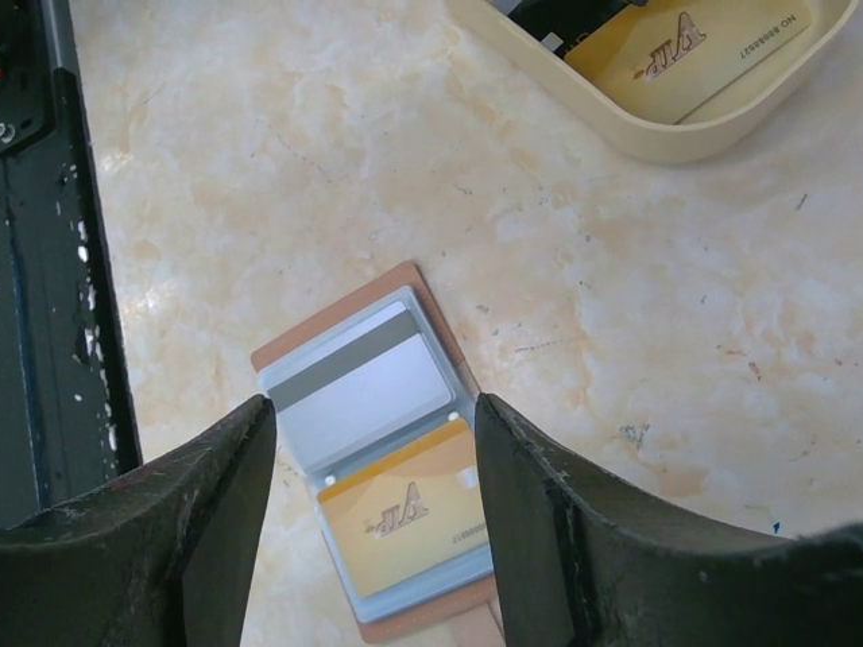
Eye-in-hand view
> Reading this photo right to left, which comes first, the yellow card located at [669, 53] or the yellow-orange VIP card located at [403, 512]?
the yellow card
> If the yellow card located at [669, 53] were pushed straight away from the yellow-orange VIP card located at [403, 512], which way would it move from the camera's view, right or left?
right
